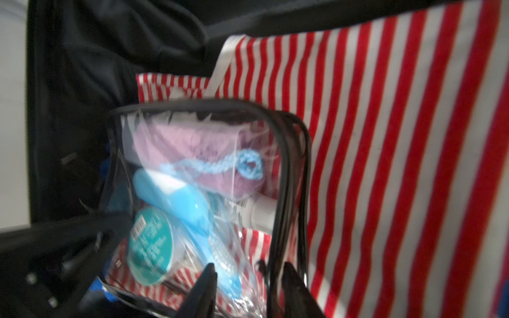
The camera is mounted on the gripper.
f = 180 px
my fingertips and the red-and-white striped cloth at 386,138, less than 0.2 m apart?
Yes
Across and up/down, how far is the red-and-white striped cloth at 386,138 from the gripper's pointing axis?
Right: 0.078 m; up: 0.058 m
